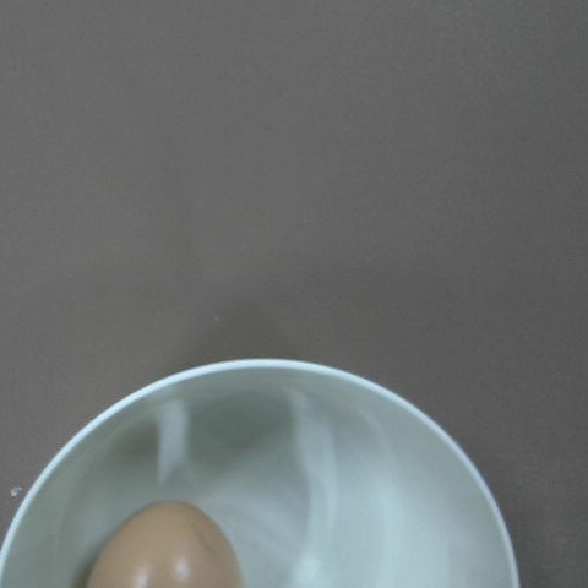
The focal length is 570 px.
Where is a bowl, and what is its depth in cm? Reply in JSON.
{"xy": [409, 491], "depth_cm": 15.7}
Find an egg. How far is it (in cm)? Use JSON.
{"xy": [165, 553], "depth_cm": 15.1}
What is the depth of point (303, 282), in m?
0.176
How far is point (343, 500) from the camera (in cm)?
16.8
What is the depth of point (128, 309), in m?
0.174
